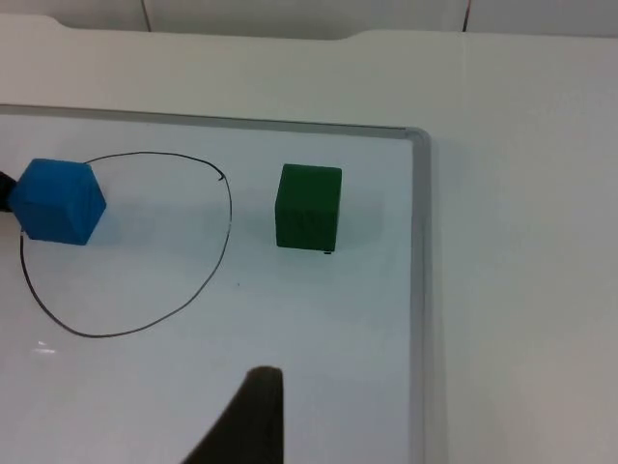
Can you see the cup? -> no
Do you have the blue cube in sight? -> yes
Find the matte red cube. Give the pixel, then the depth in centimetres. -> not in view
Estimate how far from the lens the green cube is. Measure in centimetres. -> 45.0 cm
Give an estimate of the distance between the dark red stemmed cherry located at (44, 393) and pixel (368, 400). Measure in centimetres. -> not in this picture
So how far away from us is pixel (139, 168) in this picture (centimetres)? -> 55.6 cm
